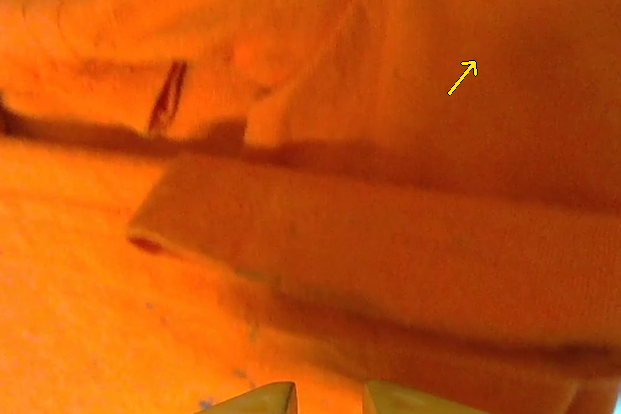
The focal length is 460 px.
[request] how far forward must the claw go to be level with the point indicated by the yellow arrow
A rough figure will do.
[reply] 2 centimeters
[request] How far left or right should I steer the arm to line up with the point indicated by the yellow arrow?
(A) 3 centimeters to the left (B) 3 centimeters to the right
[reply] (B) 3 centimeters to the right
